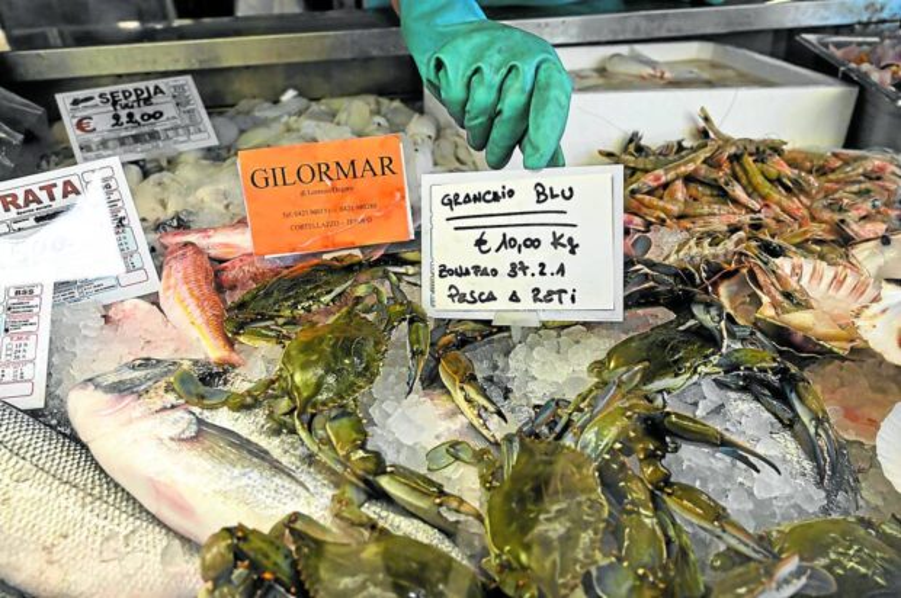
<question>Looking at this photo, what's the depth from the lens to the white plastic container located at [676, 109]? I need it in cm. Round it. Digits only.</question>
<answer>109</answer>
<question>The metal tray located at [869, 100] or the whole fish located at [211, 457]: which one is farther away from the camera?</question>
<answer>metal tray</answer>
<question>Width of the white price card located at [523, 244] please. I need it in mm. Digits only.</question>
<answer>139</answer>
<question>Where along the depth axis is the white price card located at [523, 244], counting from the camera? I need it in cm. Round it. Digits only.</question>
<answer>74</answer>
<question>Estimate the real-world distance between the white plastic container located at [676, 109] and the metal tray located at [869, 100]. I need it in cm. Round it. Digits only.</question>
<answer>20</answer>
